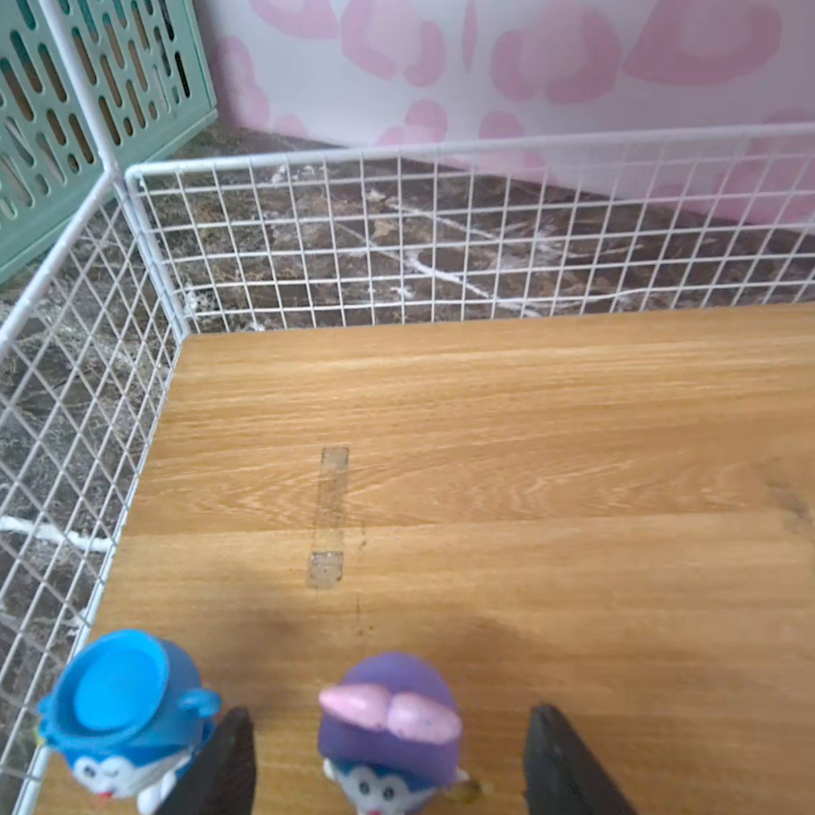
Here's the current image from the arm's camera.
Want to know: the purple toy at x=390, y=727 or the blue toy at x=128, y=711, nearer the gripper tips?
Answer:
the purple toy
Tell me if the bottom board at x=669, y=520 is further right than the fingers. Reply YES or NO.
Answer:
YES
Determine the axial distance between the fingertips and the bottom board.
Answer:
about 8.2 centimetres
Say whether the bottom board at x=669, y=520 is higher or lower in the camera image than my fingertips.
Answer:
higher
